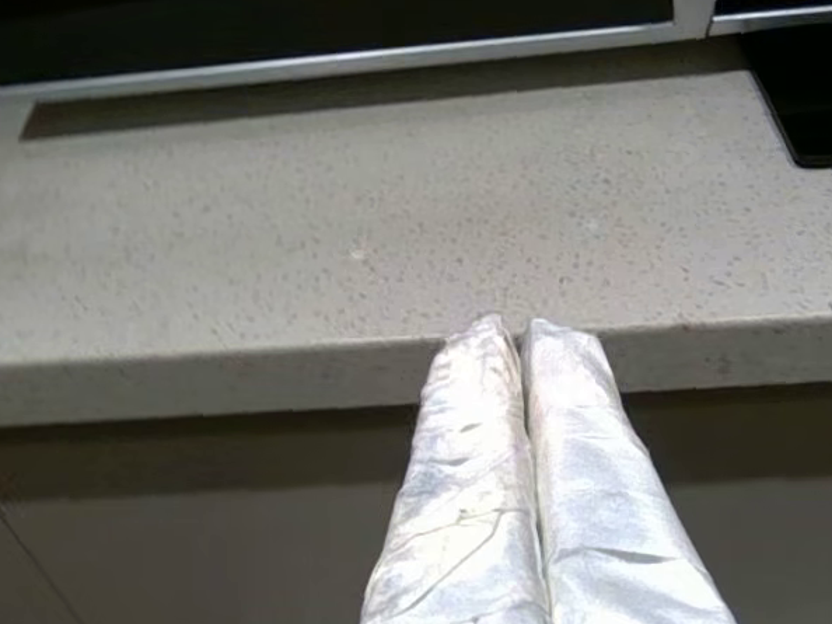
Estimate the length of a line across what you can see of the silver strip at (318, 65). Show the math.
Physical span ≈ 34.7 cm
Edge pixels: (11, 96), (678, 30)
Span in the image = sqrt((678 - 11)^2 + (96 - 30)^2) = 670 px
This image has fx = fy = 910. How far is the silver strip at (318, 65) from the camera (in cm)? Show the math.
Depth = focal length * physical span / span in the image = 910 * 34.7 / 670 = 47.1 cm
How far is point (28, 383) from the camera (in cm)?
38.4
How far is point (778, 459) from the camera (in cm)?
42.1
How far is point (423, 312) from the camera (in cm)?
37.8
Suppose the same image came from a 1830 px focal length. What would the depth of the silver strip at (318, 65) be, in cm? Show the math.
Depth = focal length * physical span / span in the image = 1830 * 34.7 / 670 = 94.8 cm
